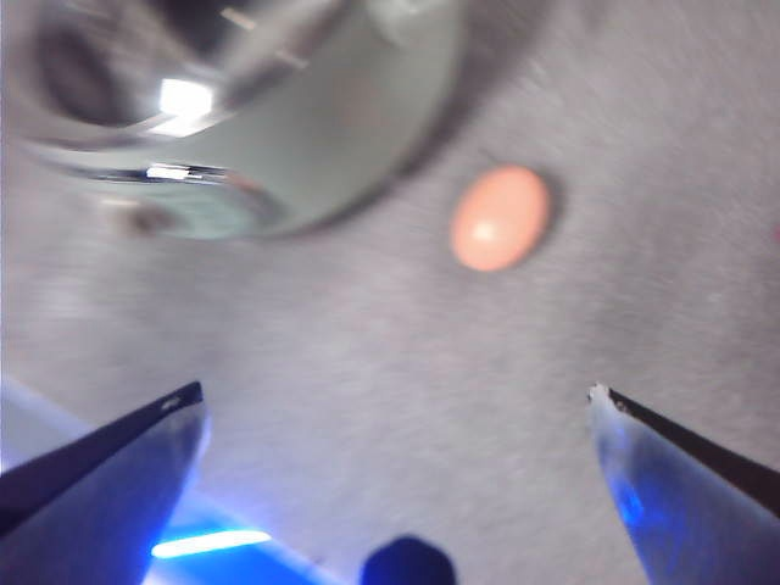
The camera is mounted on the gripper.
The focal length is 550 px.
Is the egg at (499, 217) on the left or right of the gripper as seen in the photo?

Right, that's it.

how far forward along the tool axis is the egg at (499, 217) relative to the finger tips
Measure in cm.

16.1cm in the pointing direction.

